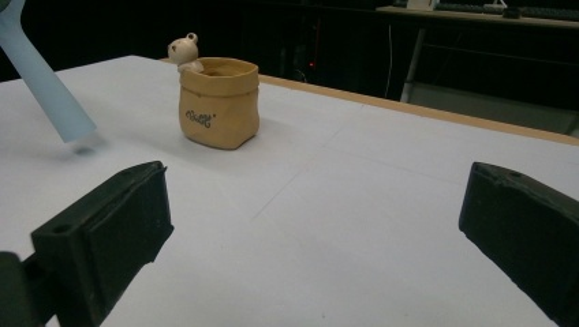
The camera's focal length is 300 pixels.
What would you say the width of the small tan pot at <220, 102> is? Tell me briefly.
Something like 7.8cm.
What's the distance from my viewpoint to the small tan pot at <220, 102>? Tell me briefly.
It's about 27.8cm away.
